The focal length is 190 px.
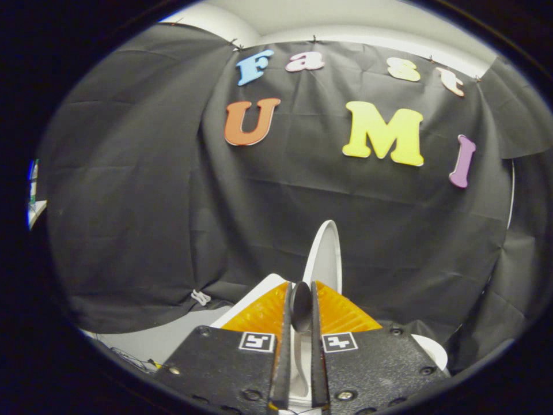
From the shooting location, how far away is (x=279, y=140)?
0.929 m

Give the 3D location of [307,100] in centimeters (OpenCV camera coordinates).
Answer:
(13.9, -66.4, 83.5)

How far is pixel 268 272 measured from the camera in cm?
110.2

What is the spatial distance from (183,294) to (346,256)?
120.4 centimetres

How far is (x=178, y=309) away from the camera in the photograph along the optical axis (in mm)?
982

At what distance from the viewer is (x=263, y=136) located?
94.0cm

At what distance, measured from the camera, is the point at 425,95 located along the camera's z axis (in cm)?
54.4

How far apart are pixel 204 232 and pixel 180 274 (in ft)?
1.347

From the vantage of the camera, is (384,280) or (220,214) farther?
(220,214)

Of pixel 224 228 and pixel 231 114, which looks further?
pixel 224 228

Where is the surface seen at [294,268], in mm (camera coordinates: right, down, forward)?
(93, 409, 1026)

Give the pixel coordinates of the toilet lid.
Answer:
(325, 256)

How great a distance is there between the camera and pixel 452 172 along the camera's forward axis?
584 millimetres

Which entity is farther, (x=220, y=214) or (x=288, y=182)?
(x=220, y=214)

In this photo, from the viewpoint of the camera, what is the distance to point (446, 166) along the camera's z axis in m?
0.594

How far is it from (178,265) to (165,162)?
77.2 cm

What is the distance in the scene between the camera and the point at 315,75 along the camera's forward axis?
78.3 cm

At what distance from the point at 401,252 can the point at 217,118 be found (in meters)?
1.355
